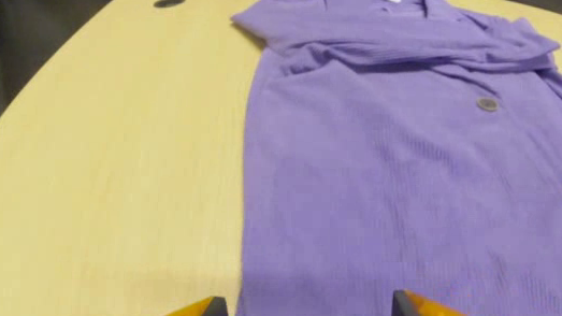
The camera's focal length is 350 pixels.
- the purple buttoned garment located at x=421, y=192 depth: 24.0 cm.
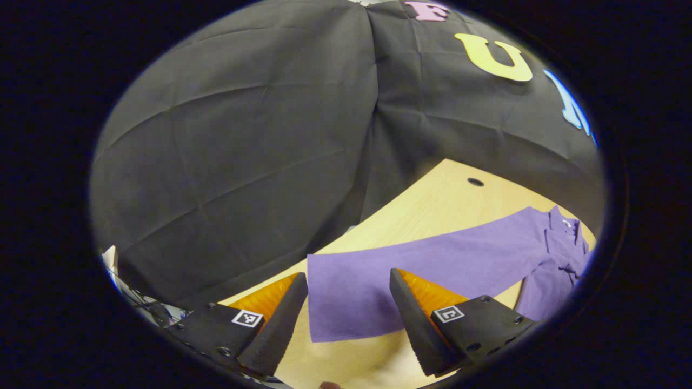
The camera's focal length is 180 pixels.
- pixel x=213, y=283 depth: 56.0 cm.
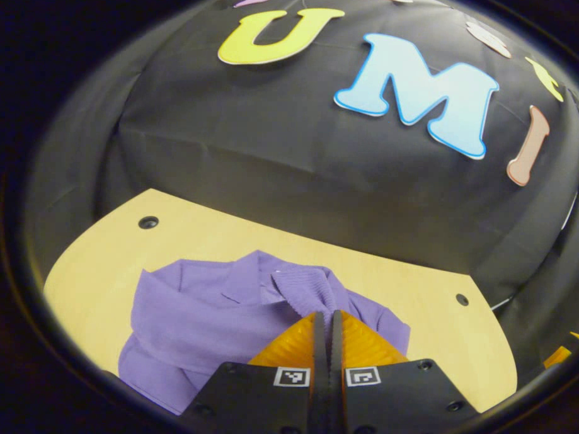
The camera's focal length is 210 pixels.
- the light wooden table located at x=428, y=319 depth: 31.9 cm.
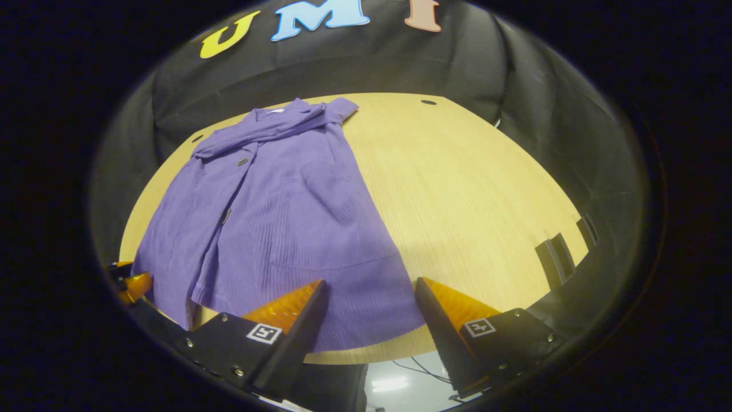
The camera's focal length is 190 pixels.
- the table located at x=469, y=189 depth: 22.6 cm.
